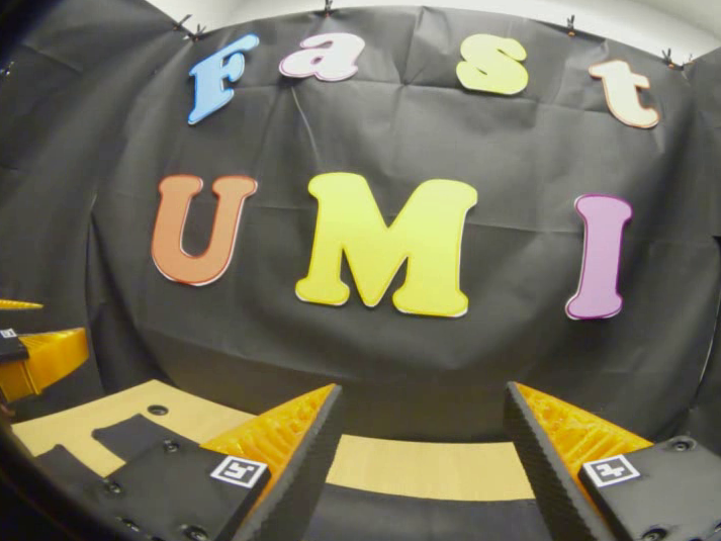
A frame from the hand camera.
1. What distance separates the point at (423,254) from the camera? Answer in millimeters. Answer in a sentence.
The depth is 628 mm.
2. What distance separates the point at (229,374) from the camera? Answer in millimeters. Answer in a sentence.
The depth is 683 mm.
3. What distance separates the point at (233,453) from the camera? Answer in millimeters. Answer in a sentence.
The depth is 82 mm.
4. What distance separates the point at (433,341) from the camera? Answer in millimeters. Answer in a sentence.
The depth is 614 mm.
